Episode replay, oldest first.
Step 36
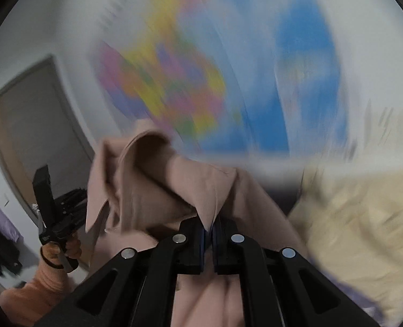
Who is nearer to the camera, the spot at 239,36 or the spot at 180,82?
the spot at 239,36
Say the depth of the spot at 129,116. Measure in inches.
about 27.6 in
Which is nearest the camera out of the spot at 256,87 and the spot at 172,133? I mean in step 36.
the spot at 256,87
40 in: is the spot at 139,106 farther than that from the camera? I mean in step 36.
nope
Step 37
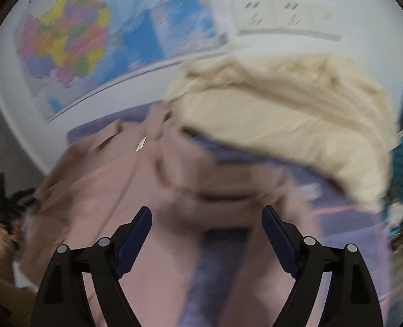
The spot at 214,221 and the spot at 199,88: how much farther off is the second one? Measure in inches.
about 3.0 in
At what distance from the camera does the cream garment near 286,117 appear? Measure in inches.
about 7.4 in
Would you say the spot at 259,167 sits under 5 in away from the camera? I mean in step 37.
nope
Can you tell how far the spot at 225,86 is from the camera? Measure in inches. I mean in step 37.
about 9.4 in
